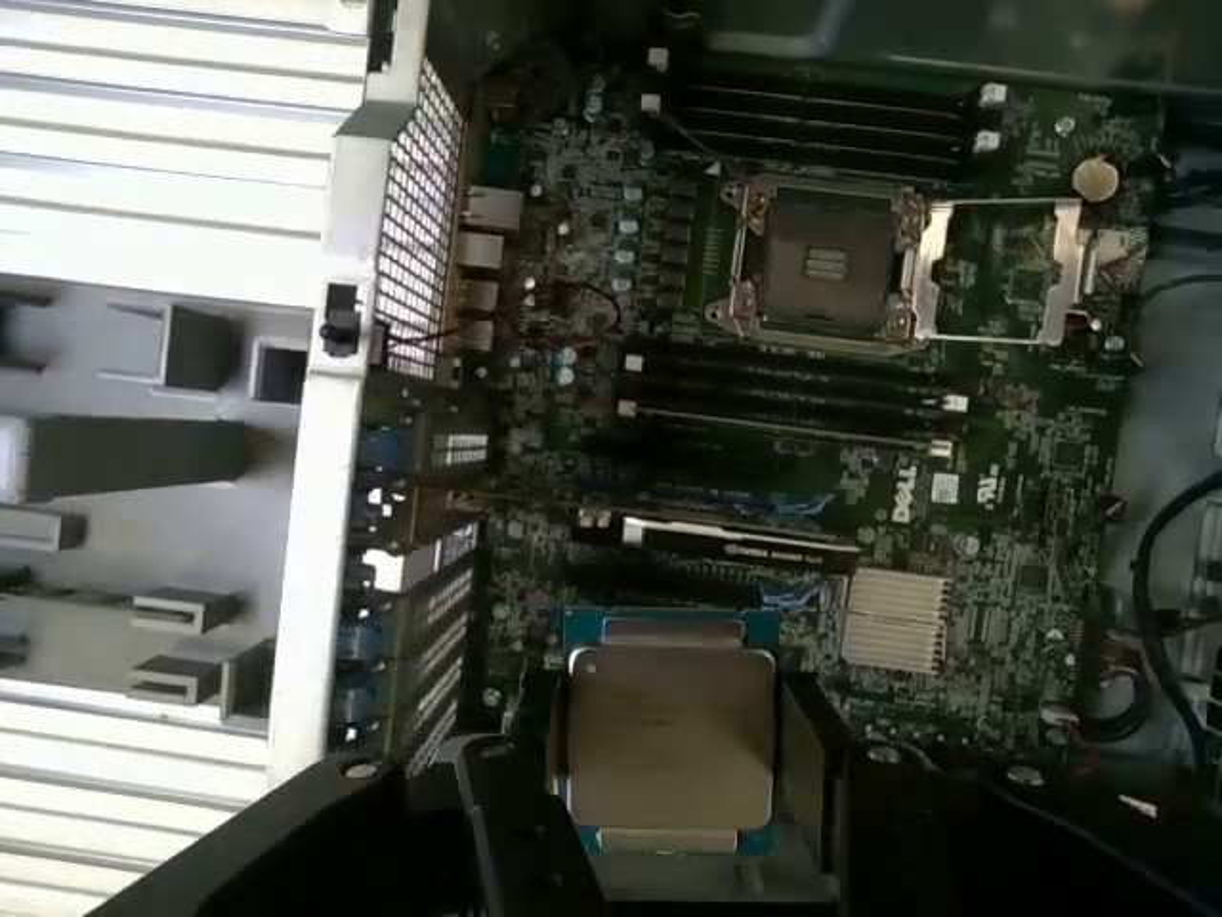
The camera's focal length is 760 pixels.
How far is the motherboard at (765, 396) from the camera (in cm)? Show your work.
Physical size ≈ 29.7 cm
Edge pixels: (483, 382), (1121, 415)
Apparent size = √((1121 - 483)² + (415 - 382)²) = 639 px
Depth = focal length · physical size / apparent size = 760 · 29.7 / 639 = 35.3 cm
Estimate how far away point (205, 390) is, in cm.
37.1
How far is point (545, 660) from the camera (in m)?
0.348
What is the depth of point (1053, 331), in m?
0.313
